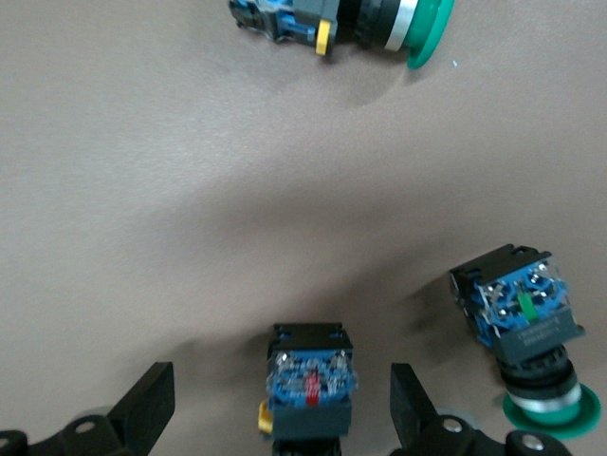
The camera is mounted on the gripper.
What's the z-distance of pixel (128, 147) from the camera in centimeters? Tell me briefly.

In this image, the depth of pixel (128, 147) is roughly 15.4cm.

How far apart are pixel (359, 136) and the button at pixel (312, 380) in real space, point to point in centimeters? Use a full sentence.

The vector from pixel (359, 136) to the button at pixel (312, 380) has a length of 10.6cm.

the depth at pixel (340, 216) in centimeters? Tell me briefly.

The depth at pixel (340, 216) is 16.6cm.

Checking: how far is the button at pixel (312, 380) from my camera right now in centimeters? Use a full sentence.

The camera is separated from the button at pixel (312, 380) by 15.1cm.

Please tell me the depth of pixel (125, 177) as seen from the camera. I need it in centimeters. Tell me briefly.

Pixel (125, 177) is at a depth of 15.6cm.

